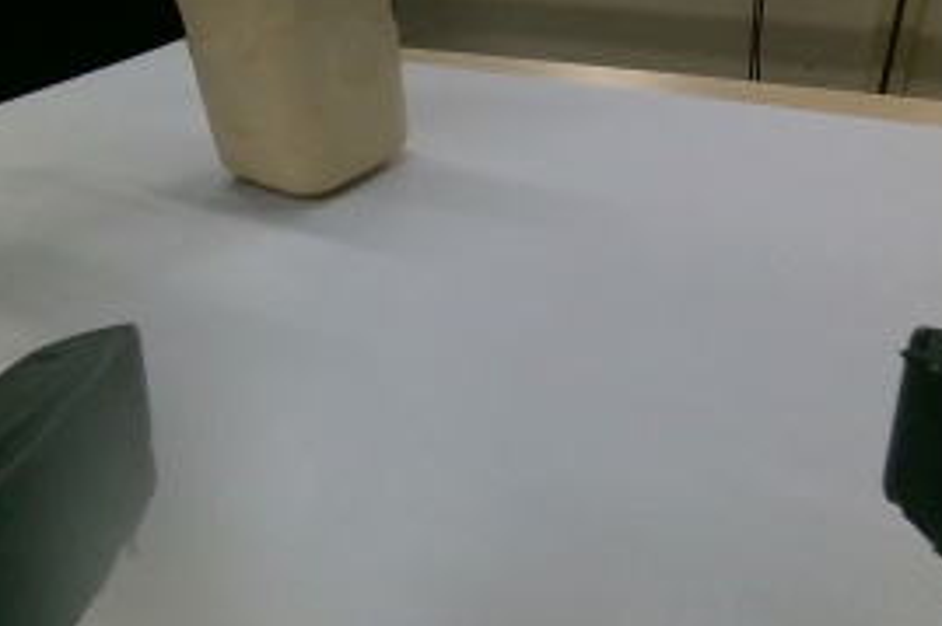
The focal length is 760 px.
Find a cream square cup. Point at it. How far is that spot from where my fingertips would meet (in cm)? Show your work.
Where the fingertips would meet: at (507, 344), depth ≈ 11.2 cm
Cream square cup: at (285, 8), depth ≈ 31.8 cm
Forward = object depth − fingertip depth = 31.8 − 11.2 = 20.6 cm
Right of the fingertips ≈ -7.6 cm
Down from the fingertips ≈ -12.9 cm
Distance = √(forward² + right² + down²) = √(20.6² + (-7.6)² + (-12.9)²) = 25.5 cm
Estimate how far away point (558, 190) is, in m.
0.353
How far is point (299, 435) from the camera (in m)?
0.230
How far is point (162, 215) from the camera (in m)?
0.373
